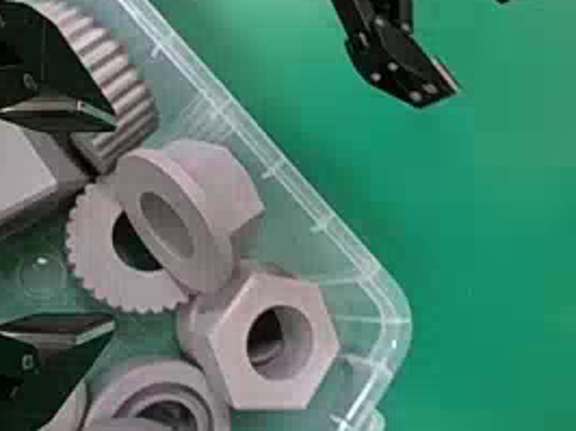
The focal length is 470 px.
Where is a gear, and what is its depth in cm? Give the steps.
Position in the image: (135, 291)
Opposite edges: (76, 207), (148, 310)
Apparent size = sqrt((148 - 76)^2 + (310 - 207)^2) = 126 px
True size: about 8.4 cm
Depth = focal length * true size / apparent size = 470 * 8.4 / 126 = 31.3 cm
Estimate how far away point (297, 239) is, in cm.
33.1
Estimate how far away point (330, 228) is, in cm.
30.5
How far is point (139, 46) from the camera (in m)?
0.276
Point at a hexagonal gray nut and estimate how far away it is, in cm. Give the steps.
Position in the image: (237, 349)
Opposite edges: (210, 382), (324, 299)
Apparent size = sqrt((324 - 210)^2 + (382 - 299)^2) = 141 px
True size: about 9.5 cm
Depth = focal length * true size / apparent size = 470 * 9.5 / 141 = 31.7 cm
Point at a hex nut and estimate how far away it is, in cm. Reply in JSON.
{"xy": [193, 206], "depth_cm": 25.4}
